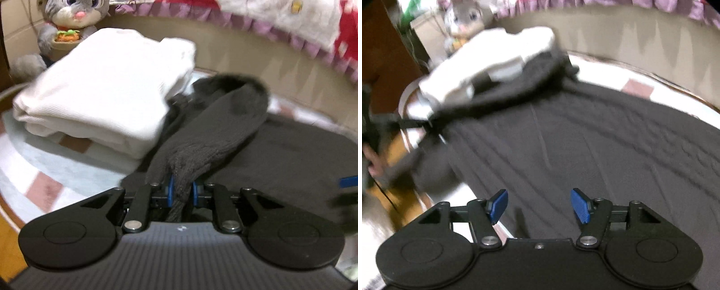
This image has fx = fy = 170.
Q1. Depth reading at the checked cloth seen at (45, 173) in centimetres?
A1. Approximately 18.1 centimeters

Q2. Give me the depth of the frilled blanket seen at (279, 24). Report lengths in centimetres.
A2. Approximately 31.5 centimeters

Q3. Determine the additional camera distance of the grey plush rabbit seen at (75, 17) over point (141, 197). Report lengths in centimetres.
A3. Approximately 20.2 centimeters

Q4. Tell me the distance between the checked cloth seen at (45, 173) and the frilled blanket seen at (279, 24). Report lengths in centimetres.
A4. Approximately 61.4 centimeters

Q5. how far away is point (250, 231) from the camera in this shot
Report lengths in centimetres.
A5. Approximately 5.4 centimeters

